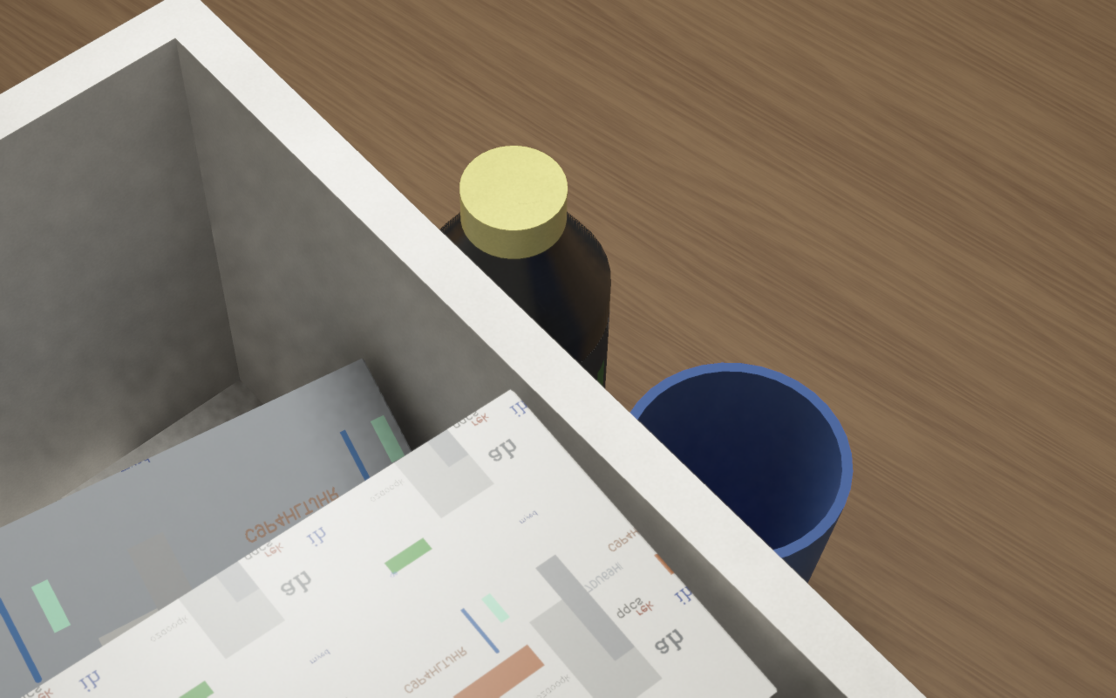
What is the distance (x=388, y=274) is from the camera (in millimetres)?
564

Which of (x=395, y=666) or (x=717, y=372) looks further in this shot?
(x=717, y=372)

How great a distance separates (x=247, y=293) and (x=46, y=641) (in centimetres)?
16.2

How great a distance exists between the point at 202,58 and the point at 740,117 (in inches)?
10.60

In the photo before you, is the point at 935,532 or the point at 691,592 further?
the point at 935,532

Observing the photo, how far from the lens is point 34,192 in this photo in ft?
1.949

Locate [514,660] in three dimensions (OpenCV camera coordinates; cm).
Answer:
(-1.0, 6.9, 48.6)

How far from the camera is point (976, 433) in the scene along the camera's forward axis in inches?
28.56

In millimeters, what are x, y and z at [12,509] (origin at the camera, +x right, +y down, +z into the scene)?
(-172, 50, 688)

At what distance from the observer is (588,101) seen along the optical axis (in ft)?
2.641

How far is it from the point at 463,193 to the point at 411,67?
22.0cm

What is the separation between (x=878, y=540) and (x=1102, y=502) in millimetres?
76

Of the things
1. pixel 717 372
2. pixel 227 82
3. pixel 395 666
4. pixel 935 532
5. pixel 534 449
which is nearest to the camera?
pixel 395 666

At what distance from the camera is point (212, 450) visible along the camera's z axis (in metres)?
0.573

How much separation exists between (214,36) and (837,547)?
10.21 inches

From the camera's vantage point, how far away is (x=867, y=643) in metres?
0.491

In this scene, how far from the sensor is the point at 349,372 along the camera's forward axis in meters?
0.598

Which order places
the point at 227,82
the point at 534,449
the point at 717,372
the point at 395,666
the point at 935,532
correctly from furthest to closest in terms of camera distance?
1. the point at 935,532
2. the point at 717,372
3. the point at 227,82
4. the point at 534,449
5. the point at 395,666

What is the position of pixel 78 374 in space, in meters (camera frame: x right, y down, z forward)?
(-0.146, 0.008, 0.664)

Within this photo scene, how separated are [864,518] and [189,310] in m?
0.226

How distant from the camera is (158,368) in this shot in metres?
0.692

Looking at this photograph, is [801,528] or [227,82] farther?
[801,528]

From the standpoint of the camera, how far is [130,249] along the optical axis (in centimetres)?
64.1
